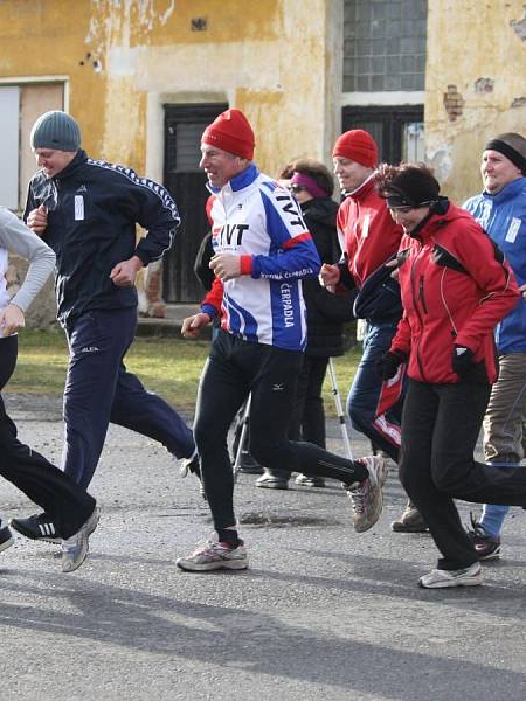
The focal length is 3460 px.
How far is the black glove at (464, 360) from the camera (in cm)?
1311.1
